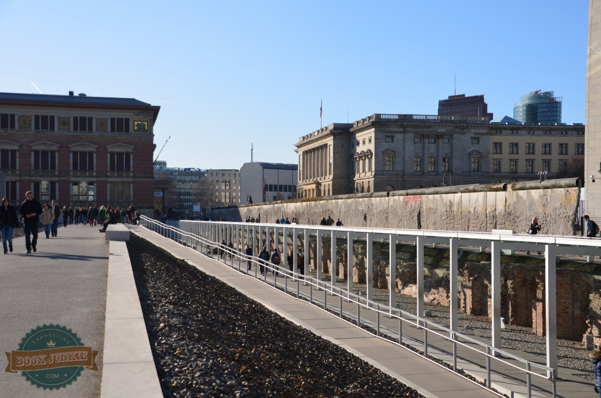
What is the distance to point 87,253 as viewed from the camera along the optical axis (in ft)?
71.6

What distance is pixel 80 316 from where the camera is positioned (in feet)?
35.2

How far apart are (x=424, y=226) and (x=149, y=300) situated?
1100 inches

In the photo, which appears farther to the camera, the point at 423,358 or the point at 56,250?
the point at 56,250

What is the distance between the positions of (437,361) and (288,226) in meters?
15.1

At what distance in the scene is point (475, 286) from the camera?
1073 inches

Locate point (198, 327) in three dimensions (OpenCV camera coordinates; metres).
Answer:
(-1.83, 2.30, 11.83)

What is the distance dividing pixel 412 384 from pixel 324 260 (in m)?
36.0

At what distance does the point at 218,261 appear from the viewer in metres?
32.7

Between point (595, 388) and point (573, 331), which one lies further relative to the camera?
point (573, 331)

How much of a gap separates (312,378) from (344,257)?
26994mm

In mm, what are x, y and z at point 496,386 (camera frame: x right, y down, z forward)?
(3589, 3428, 12102)

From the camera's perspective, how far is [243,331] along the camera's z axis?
13102 mm

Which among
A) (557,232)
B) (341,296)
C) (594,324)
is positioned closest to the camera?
(341,296)

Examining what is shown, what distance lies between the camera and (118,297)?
39.4 ft

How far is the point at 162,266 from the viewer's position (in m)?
22.3

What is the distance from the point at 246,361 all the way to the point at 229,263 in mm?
22522

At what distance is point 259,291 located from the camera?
22.0m

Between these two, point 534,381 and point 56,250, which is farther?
point 56,250

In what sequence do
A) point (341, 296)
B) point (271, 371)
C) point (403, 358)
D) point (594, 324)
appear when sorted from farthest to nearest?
point (594, 324) → point (341, 296) → point (403, 358) → point (271, 371)

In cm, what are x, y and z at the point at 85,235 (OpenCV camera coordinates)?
(-1141, 195, 3522)

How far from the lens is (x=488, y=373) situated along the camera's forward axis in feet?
39.6

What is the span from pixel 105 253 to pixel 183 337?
12.2 metres
